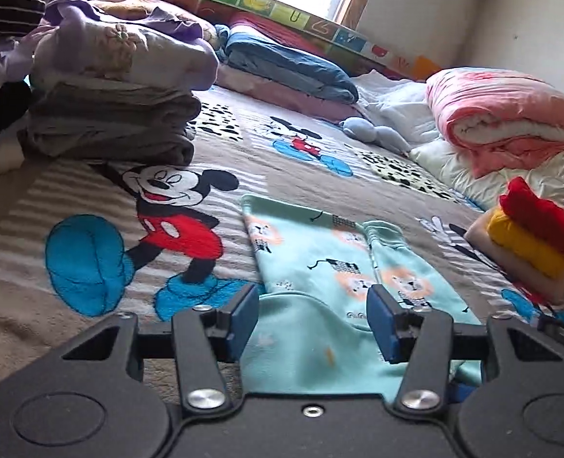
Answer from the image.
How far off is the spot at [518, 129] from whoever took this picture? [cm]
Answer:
91.0
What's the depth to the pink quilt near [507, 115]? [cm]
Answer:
90.8
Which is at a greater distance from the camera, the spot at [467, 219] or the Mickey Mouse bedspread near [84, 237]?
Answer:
spot at [467, 219]
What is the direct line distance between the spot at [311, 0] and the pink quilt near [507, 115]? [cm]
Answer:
120.3
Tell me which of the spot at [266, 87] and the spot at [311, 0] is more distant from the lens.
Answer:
spot at [311, 0]
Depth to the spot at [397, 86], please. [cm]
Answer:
153.3
